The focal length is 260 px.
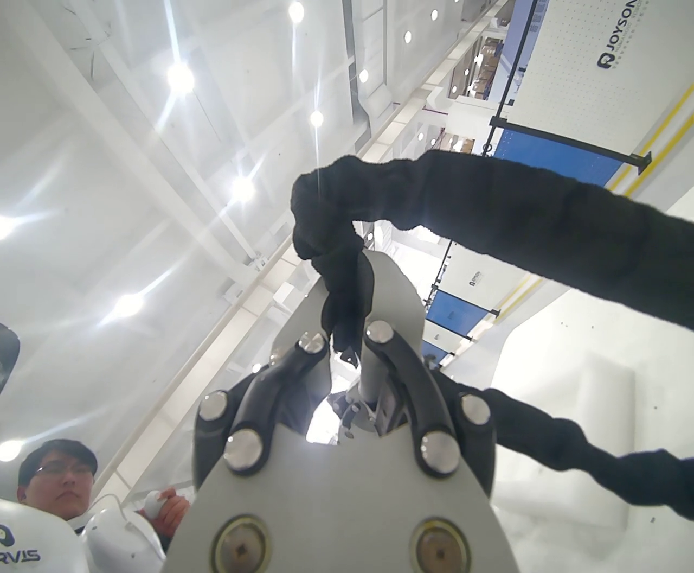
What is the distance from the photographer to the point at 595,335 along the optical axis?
34.5 cm

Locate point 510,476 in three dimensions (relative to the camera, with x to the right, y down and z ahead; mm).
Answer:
(240, 291, 359)

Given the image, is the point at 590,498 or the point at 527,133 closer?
the point at 590,498

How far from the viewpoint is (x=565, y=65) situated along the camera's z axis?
1.561 metres

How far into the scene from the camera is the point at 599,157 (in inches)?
72.81

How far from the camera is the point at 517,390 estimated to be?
1.628 feet

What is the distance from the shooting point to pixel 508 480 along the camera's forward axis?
35.9 cm

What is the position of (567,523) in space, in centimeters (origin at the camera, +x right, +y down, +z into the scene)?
(22.2, 24.8, 23.0)

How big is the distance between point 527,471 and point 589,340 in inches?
7.93

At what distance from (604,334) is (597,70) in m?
2.216

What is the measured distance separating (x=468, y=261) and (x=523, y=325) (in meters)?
3.004

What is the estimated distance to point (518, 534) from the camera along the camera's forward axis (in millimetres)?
296

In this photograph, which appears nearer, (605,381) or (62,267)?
(605,381)

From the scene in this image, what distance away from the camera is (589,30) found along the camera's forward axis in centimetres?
136.1

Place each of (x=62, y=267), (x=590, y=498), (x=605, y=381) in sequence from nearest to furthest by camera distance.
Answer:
(x=590, y=498), (x=605, y=381), (x=62, y=267)

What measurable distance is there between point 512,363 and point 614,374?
0.356 meters

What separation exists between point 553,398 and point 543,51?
232.0cm

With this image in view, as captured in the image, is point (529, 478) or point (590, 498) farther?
point (529, 478)

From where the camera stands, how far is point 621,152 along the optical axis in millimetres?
1732

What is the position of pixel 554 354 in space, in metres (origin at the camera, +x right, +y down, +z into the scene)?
(0.355, 0.133, 0.427)

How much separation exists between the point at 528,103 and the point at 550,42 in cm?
39.5

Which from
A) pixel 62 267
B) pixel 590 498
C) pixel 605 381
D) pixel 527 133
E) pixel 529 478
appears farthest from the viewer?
pixel 62 267

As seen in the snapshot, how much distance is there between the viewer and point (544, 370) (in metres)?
0.437
